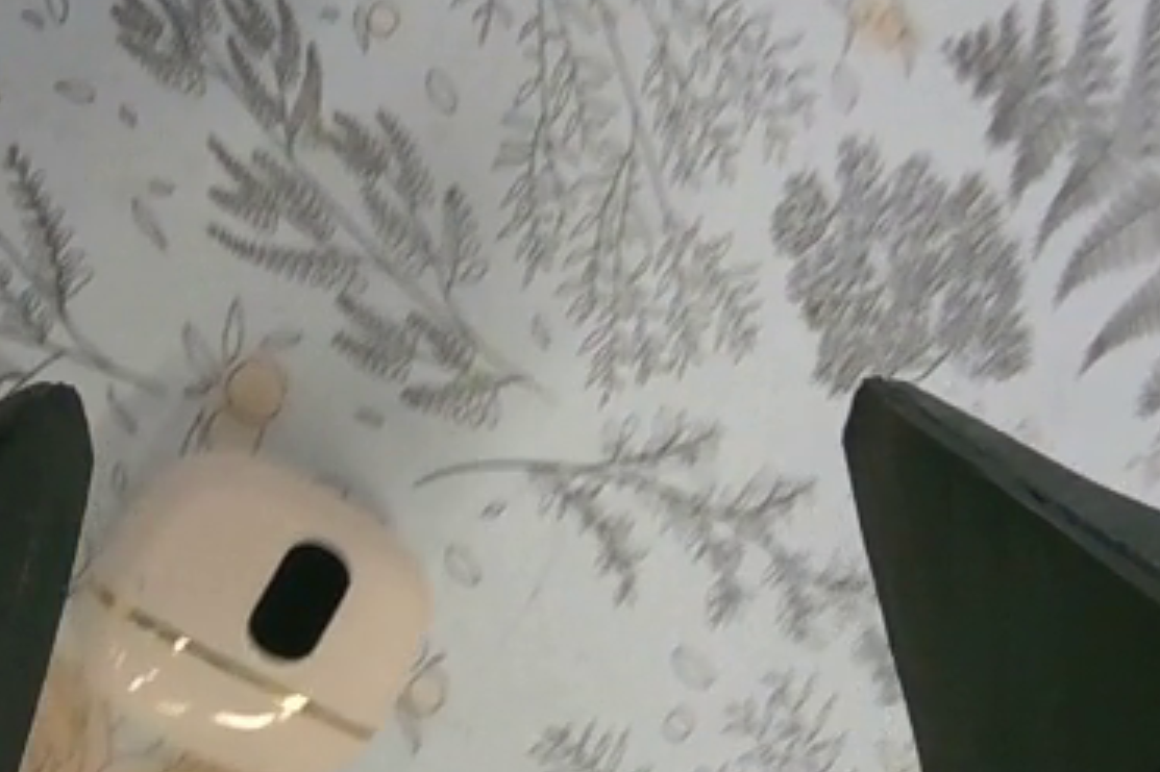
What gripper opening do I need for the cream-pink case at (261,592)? 51 mm
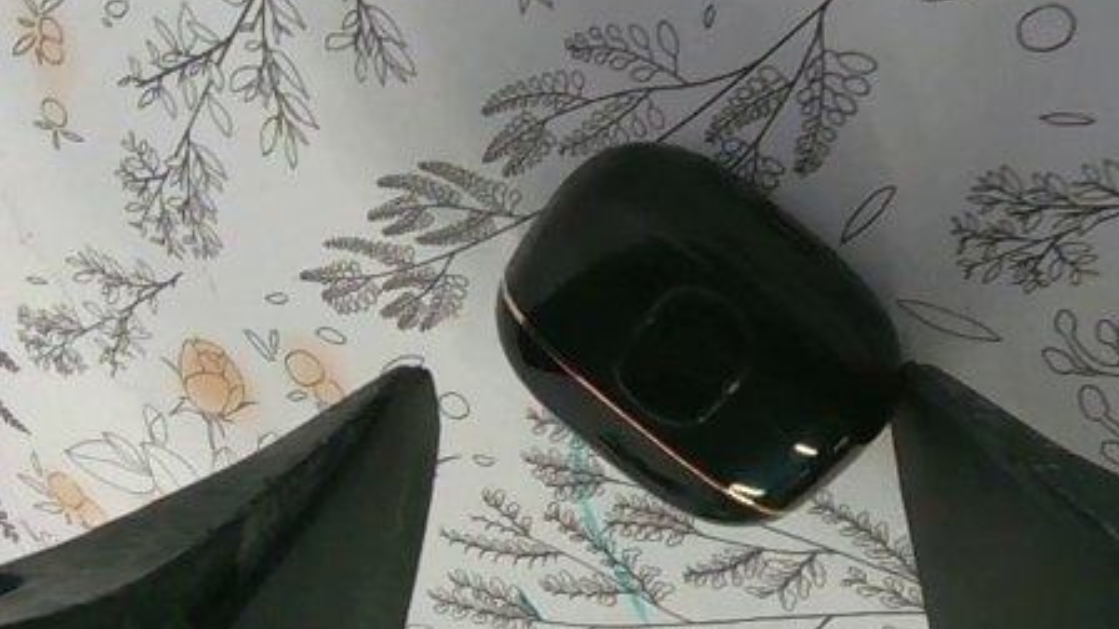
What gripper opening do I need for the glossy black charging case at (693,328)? 51 mm
